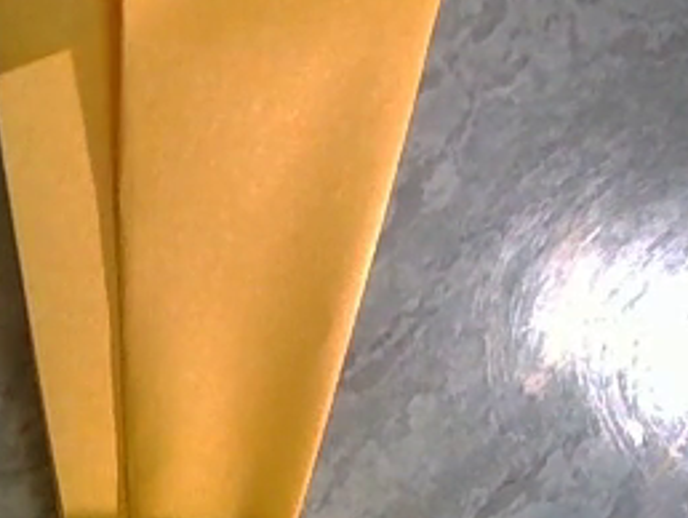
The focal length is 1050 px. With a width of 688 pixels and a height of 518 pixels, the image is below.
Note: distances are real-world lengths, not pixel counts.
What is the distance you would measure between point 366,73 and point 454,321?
0.117 feet

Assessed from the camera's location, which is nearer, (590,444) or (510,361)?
(510,361)

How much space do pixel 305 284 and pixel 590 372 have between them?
0.206 ft

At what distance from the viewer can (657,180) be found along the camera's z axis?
0.134m

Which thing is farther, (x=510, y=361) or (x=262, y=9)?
(x=510, y=361)

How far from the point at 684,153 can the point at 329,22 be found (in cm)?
7.5

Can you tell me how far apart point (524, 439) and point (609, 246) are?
0.025m

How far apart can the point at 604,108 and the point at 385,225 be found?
3.7cm

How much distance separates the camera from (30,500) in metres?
0.075

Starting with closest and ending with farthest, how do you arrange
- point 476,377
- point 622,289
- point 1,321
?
point 1,321 → point 476,377 → point 622,289

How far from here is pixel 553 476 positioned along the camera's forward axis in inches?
5.34

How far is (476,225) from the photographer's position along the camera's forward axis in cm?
10.7

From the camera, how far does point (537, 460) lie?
13.1 cm

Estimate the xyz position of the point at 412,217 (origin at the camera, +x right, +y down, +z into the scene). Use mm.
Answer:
(6, -4, 98)

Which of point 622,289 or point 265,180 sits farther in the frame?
point 622,289

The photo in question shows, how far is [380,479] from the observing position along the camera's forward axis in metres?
0.107

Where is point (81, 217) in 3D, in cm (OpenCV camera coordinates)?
(-1.7, -0.3, 6.8)

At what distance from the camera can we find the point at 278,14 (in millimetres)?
74

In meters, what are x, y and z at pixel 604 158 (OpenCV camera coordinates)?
(0.029, -0.012, 0.122)

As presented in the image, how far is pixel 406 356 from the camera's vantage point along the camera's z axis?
0.343ft

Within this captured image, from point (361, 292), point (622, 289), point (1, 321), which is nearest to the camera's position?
point (1, 321)

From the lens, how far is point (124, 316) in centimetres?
7.4

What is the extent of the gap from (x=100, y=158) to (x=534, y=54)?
0.053m
